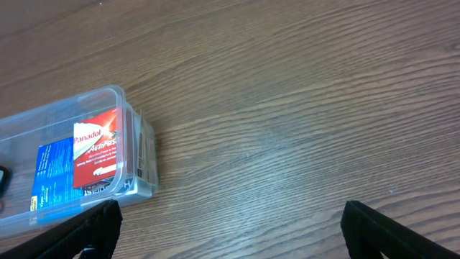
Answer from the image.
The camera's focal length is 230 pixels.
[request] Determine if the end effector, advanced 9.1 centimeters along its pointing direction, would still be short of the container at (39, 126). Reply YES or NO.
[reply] YES.
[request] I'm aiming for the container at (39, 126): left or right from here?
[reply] left
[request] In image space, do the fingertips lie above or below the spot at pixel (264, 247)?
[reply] Above.
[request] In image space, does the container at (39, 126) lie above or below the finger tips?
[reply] Above.
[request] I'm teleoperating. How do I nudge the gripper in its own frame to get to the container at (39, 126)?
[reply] 25.8 centimeters to the left, 5.7 centimeters down and 21.3 centimeters forward.
